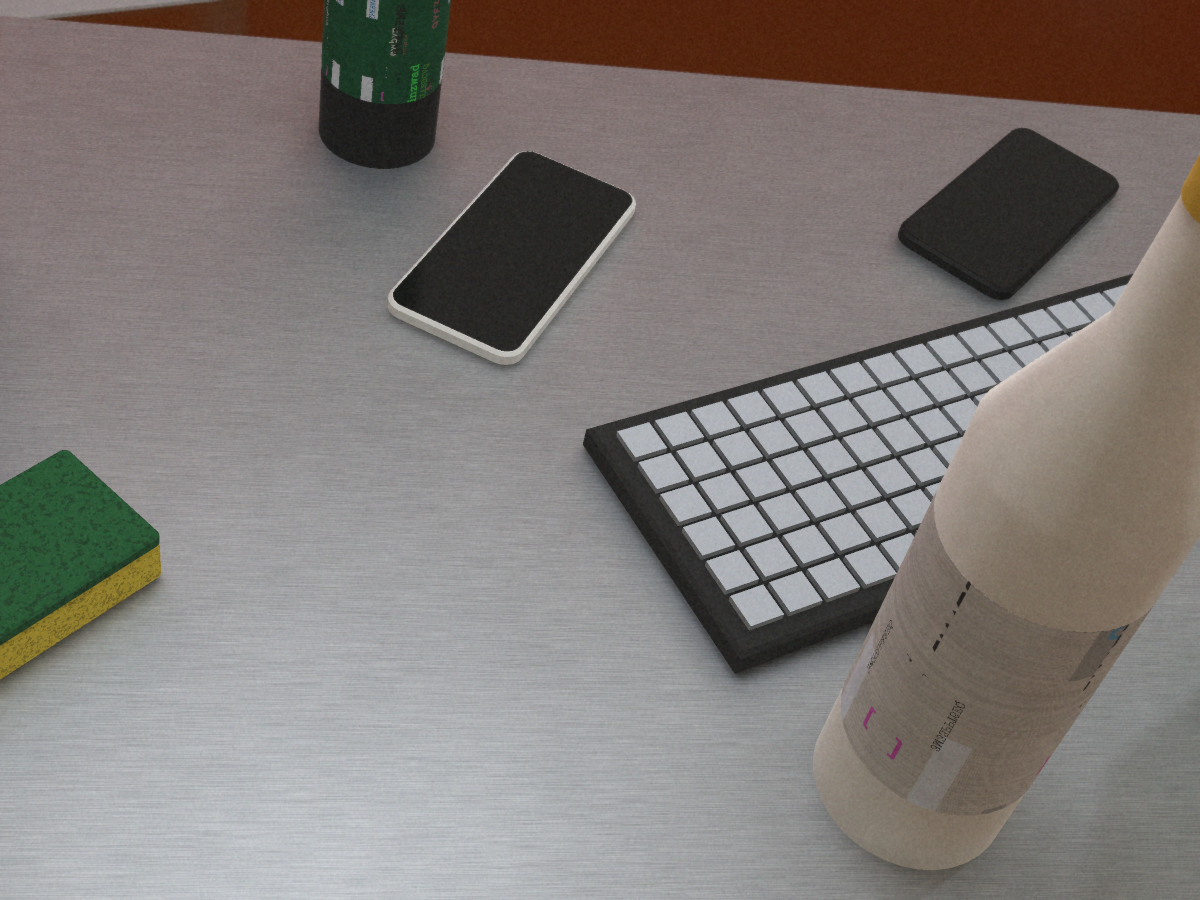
the phone near (1008, 213) depth estimate: 88 cm.
spatial distance pixel (16, 486) to pixel (1095, 570): 39 cm.
pixel (473, 760) depth value: 61 cm.
depth to pixel (845, 668): 66 cm.
pixel (1095, 570) observed depth: 48 cm.
